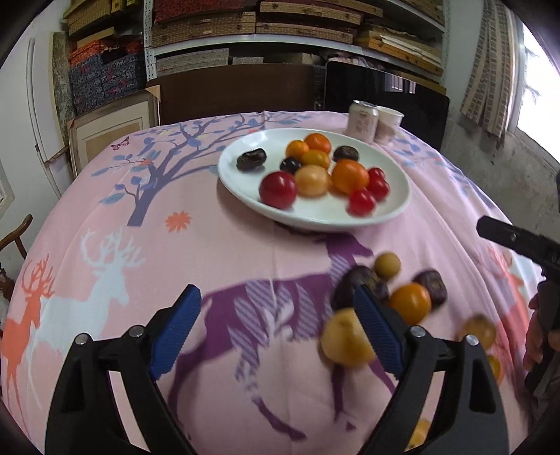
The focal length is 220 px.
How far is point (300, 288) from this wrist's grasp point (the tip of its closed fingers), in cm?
4.9

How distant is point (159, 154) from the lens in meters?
0.345

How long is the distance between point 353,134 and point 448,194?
9.19 inches

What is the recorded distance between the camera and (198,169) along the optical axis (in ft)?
0.989

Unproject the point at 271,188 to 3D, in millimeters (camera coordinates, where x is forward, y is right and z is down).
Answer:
(208, -5, -41)

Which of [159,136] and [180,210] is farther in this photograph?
[159,136]

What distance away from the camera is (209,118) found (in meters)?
0.490

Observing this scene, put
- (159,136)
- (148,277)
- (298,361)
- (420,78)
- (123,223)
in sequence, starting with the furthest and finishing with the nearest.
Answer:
(420,78) → (159,136) → (123,223) → (148,277) → (298,361)

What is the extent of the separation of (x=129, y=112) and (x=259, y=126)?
0.888m

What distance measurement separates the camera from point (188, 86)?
2.762 ft

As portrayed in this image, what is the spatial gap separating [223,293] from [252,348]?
52 millimetres

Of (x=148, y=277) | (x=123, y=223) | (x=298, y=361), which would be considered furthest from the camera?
(x=123, y=223)

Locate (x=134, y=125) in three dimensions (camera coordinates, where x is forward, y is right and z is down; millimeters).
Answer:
(834, -735, -545)

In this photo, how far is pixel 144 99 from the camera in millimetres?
785

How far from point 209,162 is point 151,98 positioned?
89.8cm

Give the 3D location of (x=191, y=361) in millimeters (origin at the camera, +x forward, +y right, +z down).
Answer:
(125, -61, 93)

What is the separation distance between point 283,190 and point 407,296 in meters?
0.147

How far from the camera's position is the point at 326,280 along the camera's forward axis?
7.05 inches

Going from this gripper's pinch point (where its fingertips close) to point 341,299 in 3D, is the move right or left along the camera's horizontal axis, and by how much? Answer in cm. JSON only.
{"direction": "right", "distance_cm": 4.8}

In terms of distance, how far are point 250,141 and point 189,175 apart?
0.108 metres

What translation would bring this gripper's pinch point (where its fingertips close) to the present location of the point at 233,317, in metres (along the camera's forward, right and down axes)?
(0.023, -0.033, 0.031)

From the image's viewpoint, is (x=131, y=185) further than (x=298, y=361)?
Yes

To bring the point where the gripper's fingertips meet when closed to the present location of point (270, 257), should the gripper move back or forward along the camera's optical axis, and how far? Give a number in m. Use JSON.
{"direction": "forward", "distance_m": 0.065}

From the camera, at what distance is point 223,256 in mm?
195

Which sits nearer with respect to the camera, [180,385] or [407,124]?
[180,385]

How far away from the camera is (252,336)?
14.3cm

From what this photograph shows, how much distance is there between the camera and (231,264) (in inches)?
7.43
